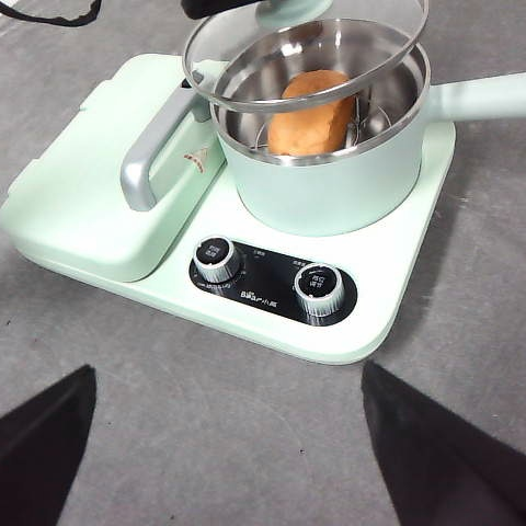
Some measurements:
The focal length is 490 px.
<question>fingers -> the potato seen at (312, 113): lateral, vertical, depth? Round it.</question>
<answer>6 centimetres to the right; 4 centimetres up; 26 centimetres forward.</answer>
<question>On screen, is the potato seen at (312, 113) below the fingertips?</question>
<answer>No.</answer>
